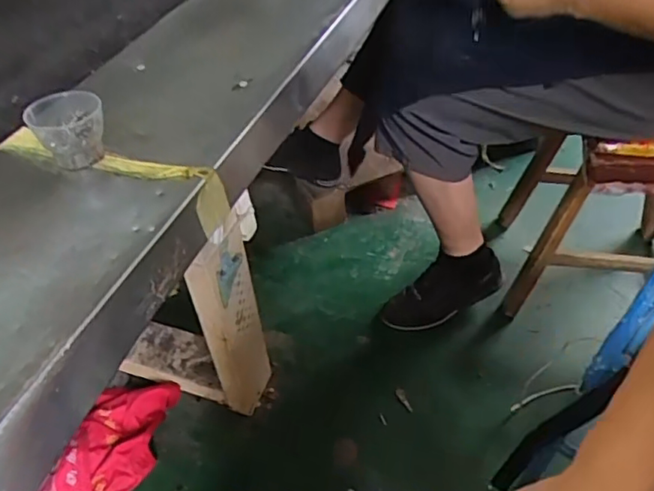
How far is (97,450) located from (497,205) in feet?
3.56

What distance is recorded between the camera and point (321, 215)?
4.766 feet

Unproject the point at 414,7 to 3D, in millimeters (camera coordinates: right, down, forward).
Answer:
(149, -406, 989)

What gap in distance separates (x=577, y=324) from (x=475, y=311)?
21.1 cm

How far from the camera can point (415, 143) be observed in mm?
974

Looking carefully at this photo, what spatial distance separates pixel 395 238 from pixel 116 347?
1049mm

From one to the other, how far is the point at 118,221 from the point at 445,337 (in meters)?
0.86

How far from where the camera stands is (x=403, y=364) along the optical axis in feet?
3.81

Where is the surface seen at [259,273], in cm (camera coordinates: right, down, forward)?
(-15.4, 6.4, 132.5)

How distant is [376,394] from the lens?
1.11 m

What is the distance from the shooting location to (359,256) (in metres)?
1.39

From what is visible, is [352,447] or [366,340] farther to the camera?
[366,340]

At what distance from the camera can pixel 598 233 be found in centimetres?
143.0

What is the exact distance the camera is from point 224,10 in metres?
0.75

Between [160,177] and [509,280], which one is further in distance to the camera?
[509,280]

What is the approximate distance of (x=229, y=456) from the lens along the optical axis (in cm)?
105.3

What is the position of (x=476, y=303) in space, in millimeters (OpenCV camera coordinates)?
(313, 122, 1212)

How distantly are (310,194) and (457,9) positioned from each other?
55.8 cm

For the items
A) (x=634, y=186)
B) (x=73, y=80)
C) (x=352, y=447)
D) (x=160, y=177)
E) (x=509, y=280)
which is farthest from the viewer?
(x=509, y=280)

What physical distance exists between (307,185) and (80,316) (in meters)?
1.01

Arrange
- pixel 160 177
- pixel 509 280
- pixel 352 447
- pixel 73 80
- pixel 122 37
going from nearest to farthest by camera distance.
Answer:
1. pixel 160 177
2. pixel 73 80
3. pixel 122 37
4. pixel 352 447
5. pixel 509 280

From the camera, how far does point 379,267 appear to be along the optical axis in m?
1.36

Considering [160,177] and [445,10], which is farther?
[445,10]
